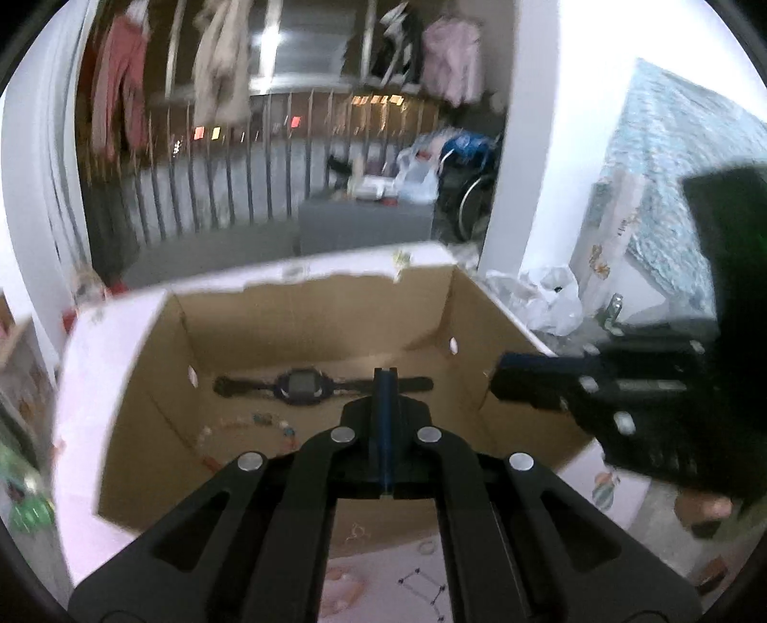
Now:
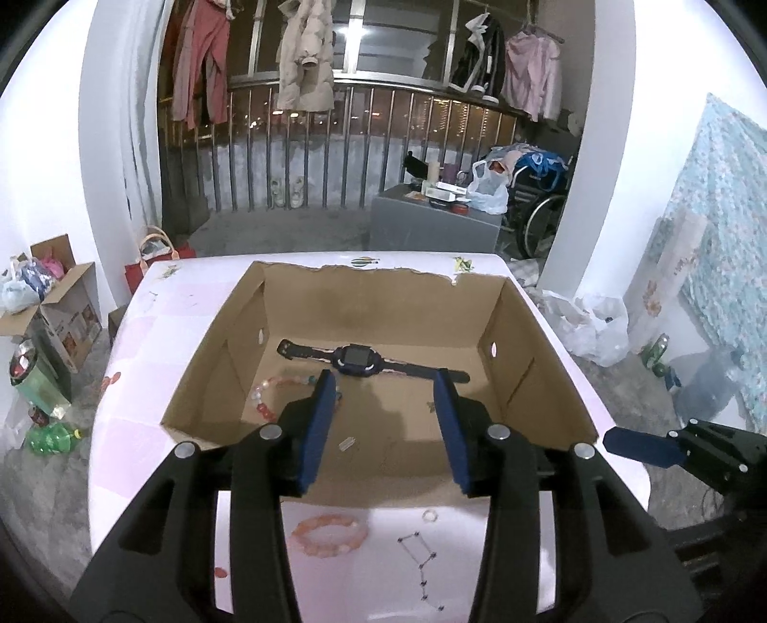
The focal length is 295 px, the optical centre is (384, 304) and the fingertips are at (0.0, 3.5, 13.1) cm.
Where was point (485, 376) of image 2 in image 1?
[450, 377]
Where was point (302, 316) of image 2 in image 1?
[234, 345]
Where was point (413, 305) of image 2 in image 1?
[353, 313]
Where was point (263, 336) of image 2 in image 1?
[196, 376]
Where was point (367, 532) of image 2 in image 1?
[363, 581]
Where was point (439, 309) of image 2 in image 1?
[385, 312]
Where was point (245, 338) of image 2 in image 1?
[174, 382]
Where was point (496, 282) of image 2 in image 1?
[443, 272]
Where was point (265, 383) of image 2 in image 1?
[207, 430]
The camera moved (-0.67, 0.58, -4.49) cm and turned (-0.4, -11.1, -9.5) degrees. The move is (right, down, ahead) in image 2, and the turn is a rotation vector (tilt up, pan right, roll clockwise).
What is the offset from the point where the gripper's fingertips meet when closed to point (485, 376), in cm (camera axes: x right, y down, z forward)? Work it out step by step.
Match in image 1: (450, 377)
Lens distortion: too large to triangulate
Depth ≈ 34.5 cm
Right of the camera ≈ 12.6 cm
Down from the camera ≈ 8.9 cm
From the fingertips = (right, down, depth) - fingertips = (12.6, 8.9, 34.5) - (0.0, 3.5, 13.1) = (12.6, 5.4, 21.4) cm
Between the fingers? no
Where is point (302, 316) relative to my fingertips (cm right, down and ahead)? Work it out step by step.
Match in image 1: (234, 345)
Lens distortion: too large to triangulate
Depth ≈ 34.9 cm
Right of the camera ≈ -10.0 cm
Down from the camera ≈ 1.3 cm
From the fingertips = (right, down, depth) - fingertips = (-10.0, 1.3, 34.9) - (0.0, 3.5, 13.1) = (-10.0, -2.2, 21.8) cm
Between the fingers? no
